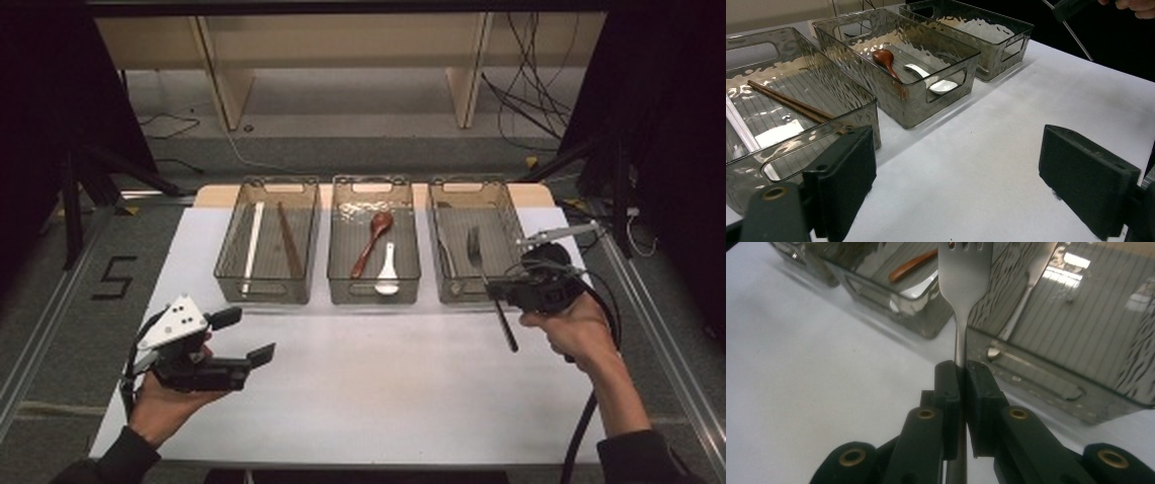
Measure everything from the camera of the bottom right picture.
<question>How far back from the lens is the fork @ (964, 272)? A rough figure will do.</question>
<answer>~0.09 m</answer>
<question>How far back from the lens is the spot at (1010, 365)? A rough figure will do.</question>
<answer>~0.20 m</answer>
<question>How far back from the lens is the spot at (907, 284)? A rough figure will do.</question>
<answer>~0.31 m</answer>
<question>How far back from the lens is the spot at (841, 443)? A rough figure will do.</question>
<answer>~0.24 m</answer>
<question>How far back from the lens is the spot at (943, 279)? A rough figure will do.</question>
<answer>~0.09 m</answer>
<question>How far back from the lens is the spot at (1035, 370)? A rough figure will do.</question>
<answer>~0.18 m</answer>
